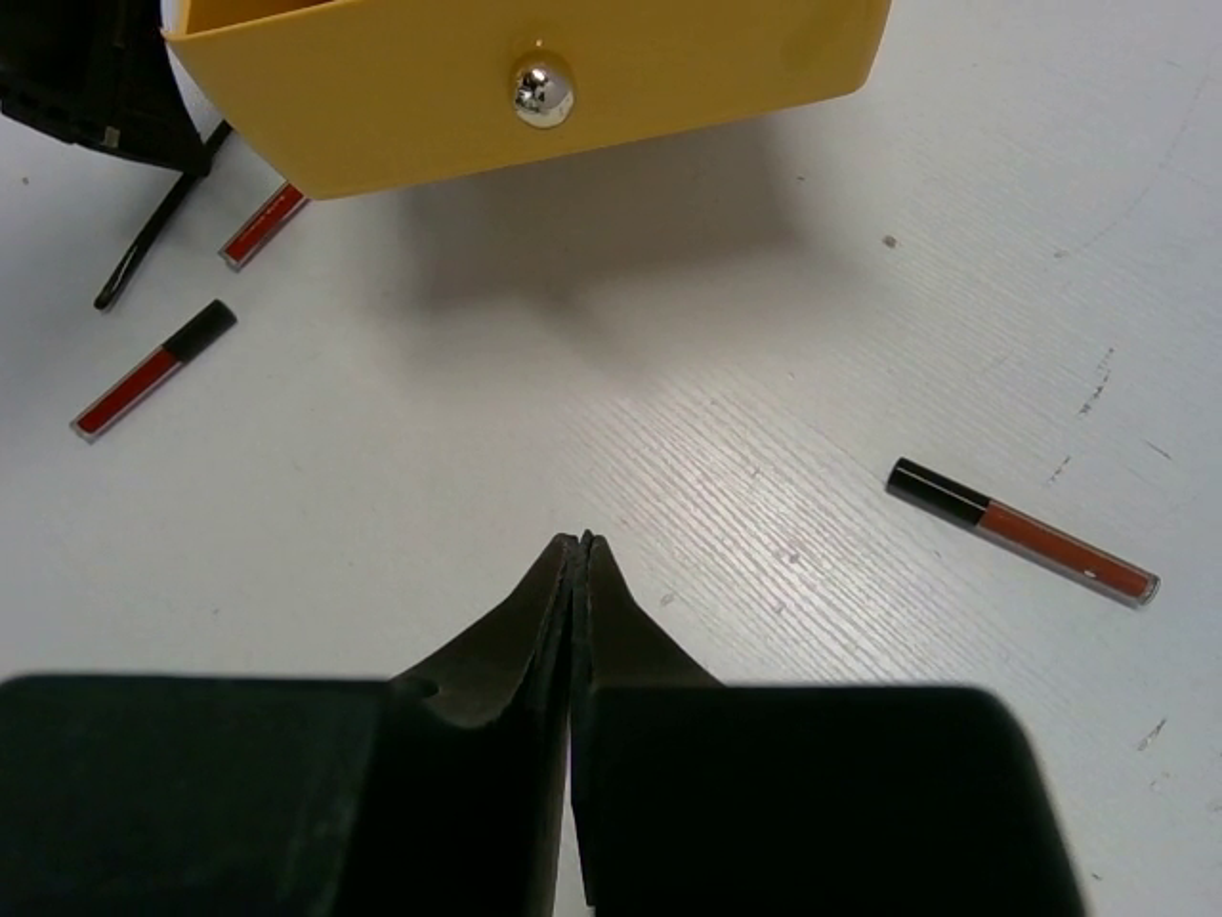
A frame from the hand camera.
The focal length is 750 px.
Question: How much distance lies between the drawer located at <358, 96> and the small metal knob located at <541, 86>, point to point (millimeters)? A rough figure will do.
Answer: 63 mm.

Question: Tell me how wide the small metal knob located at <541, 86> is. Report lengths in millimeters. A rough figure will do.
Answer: 19 mm.

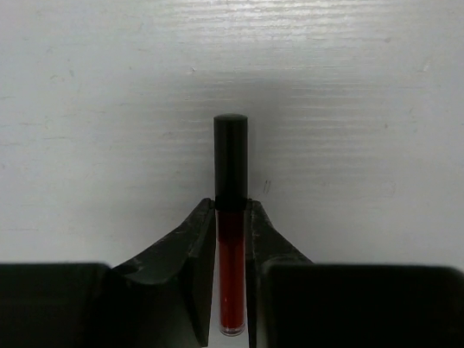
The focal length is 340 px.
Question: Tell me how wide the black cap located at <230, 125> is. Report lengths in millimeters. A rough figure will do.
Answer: 12 mm.

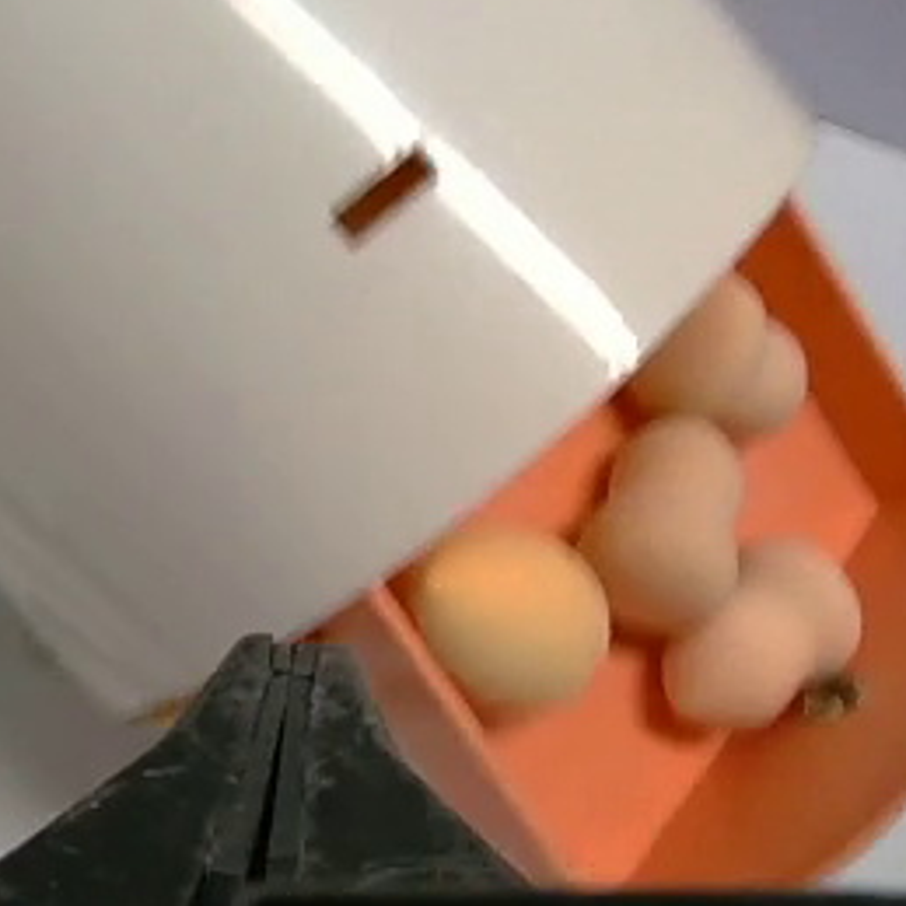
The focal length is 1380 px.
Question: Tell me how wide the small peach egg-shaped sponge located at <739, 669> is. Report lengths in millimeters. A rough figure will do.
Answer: 38 mm.

